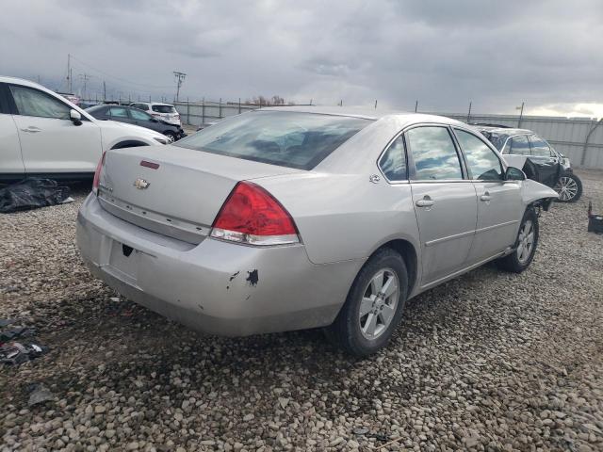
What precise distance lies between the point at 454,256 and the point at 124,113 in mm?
14850

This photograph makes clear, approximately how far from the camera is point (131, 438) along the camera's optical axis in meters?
2.12

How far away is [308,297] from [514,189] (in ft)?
9.78

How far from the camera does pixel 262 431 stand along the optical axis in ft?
7.38

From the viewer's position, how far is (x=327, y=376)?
277 centimetres

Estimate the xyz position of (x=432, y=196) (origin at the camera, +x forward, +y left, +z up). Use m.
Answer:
(3.26, -0.91, 0.20)

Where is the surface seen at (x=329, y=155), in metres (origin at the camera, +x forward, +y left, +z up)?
(2.78, -0.16, 0.41)

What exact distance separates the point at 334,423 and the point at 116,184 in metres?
1.81

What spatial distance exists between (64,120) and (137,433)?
5.90 m

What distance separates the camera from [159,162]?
260 centimetres

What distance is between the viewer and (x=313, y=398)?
255 cm

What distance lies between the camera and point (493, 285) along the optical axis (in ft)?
15.3

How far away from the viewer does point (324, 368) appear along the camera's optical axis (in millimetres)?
2838

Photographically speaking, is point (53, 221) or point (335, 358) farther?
point (53, 221)

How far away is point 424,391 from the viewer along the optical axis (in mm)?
2721

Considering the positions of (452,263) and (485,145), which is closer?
(452,263)

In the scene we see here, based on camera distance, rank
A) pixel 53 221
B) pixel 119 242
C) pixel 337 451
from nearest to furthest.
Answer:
pixel 337 451 → pixel 119 242 → pixel 53 221

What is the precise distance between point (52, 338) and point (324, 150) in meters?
2.03

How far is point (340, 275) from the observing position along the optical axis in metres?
2.56

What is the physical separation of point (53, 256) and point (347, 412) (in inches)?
128

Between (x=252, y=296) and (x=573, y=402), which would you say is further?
(x=573, y=402)

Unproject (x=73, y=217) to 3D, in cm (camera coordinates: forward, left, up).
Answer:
(588, 284, 10)

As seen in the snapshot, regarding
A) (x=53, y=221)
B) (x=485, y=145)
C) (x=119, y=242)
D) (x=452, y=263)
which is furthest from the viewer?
(x=53, y=221)
